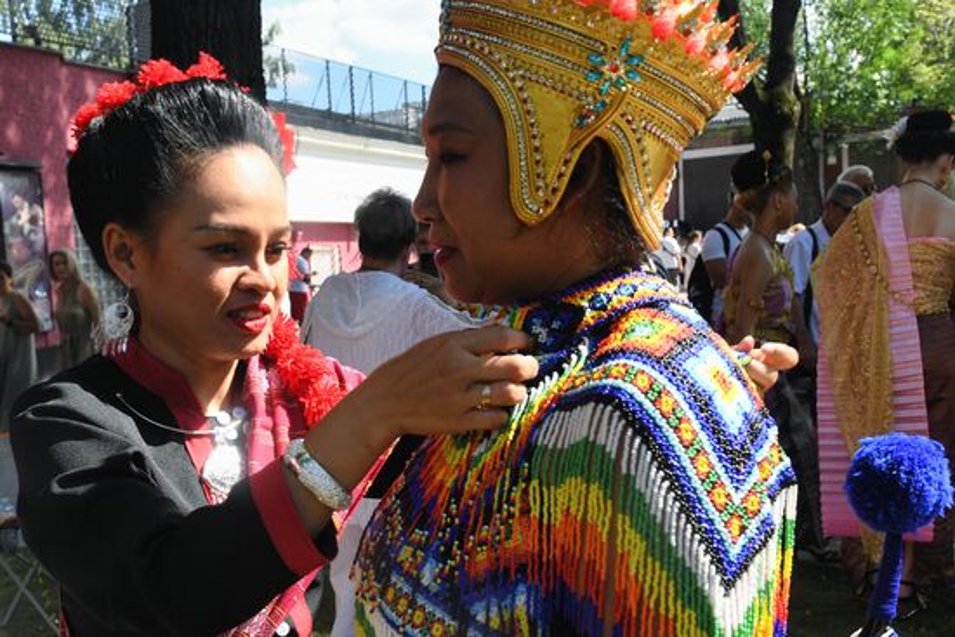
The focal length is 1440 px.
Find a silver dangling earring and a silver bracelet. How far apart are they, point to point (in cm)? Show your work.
Silver dangling earring: at (115, 327), depth ≈ 126.3 cm
Silver bracelet: at (315, 476), depth ≈ 98.1 cm
Gap across the image ≈ 22.9 cm
Depth gap = 126.3 - 98.1 = 28.2 cm
Total distance = √(gap across the image² + depth gap²) = √(22.9² + 28.2²) = 36.3 cm
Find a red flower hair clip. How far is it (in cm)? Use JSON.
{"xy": [162, 78], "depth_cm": 128.5}
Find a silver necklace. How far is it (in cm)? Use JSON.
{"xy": [221, 446], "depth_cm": 125.0}
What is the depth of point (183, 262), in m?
1.184
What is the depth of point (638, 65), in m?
0.982
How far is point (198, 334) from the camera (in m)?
1.210
